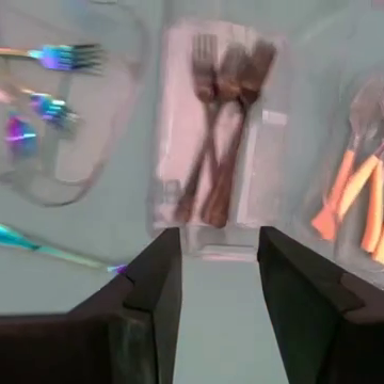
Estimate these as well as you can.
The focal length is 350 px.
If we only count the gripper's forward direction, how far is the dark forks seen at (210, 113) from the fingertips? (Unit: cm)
30.2 cm in the pointing direction.
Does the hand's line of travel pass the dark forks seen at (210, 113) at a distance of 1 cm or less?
no
